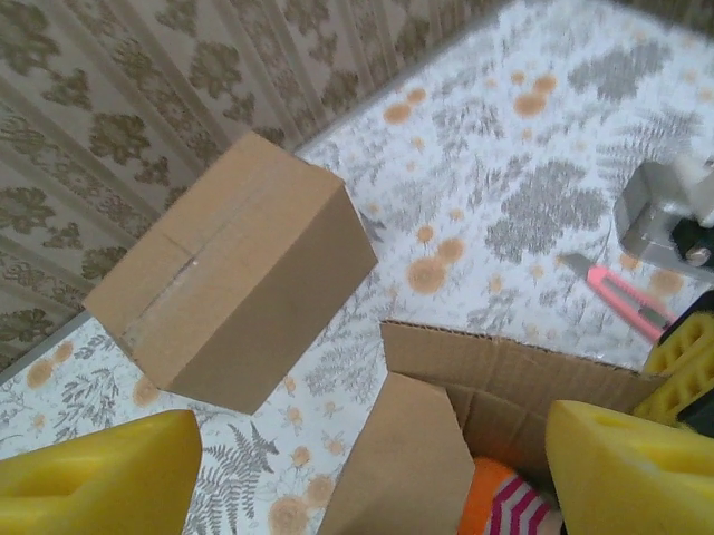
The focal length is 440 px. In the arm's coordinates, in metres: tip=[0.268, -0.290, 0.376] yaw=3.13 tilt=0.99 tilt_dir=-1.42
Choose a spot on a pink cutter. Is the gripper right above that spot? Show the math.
Pink cutter: at (625, 298)
Spot straight below the gripper: (438, 476)
Gap right in the image ≈ 0.184 m
Gap up in the image ≈ 0.169 m
Image right, in the arm's axes = (cos(yaw), sin(yaw)) = (cos(3.13), sin(3.13)) = (-1.000, 0.012)
Image up, in the arm's axes = (-sin(yaw), cos(yaw)) = (-0.012, -1.000)
Move = gap right × image right + gap up × image up = 0.184 × (-1.000, 0.012) + 0.169 × (-0.012, -1.000) = (-0.186, -0.167) m
New position = tip + move = (0.268, -0.290) + (-0.186, -0.167) = (0.082, -0.457) m
Length of the move = √((-0.186)² + (-0.167)²) = 0.250 m
Lined up (within 0.02 m)? 0.250 ≥ 0.02, so no
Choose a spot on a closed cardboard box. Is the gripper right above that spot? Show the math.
Closed cardboard box: at (229, 273)
Spot straight below the gripper: (438, 476)
Gap right in the image ≈ -0.168 m
Gap up in the image ≈ 0.165 m
Image right, in the arm's axes = (cos(yaw), sin(yaw)) = (cos(3.13), sin(3.13)) = (-1.000, 0.012)
Image up, in the arm's axes = (-sin(yaw), cos(yaw)) = (-0.012, -1.000)
Move = gap right × image right + gap up × image up = -0.168 × (-1.000, 0.012) + 0.165 × (-0.012, -1.000) = (0.166, -0.167) m
New position = tip + move = (0.268, -0.290) + (0.166, -0.167) = (0.434, -0.457) m
Length of the move = √(0.166² + (-0.167)²) = 0.235 m
Lined up (within 0.02 m)? 0.235 ≥ 0.02, so no
